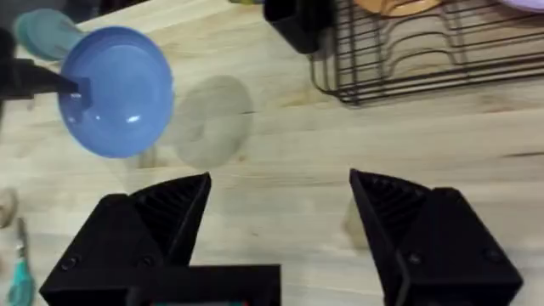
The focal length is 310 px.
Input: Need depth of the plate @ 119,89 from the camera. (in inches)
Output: Close to 17.0 inches.
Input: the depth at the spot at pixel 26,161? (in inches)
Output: The camera is 31.3 inches from the spot at pixel 26,161.
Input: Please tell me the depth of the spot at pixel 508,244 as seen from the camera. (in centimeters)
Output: I'd say 37.6 centimeters.
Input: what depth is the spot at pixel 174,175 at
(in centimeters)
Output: 59.8 centimeters.
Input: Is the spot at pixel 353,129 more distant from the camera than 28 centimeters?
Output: Yep.
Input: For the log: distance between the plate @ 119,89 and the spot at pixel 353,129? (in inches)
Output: 13.6 inches or so.
